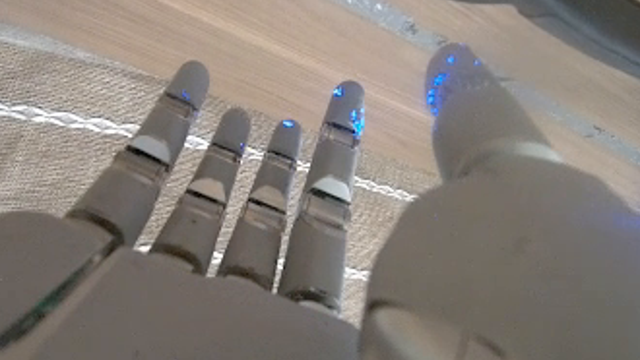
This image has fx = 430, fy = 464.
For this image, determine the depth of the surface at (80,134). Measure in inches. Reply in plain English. The camera is 14.4 inches from the surface at (80,134).
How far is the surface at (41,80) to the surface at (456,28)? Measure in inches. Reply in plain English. Roughly 13.0 inches in a straight line.
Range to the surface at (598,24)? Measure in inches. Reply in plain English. It's about 6.7 inches away.
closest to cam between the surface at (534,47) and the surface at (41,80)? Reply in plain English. the surface at (534,47)
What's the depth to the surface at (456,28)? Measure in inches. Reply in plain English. I'd estimate 8.8 inches.
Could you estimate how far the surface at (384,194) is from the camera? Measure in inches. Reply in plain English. The camera is 22.1 inches from the surface at (384,194).
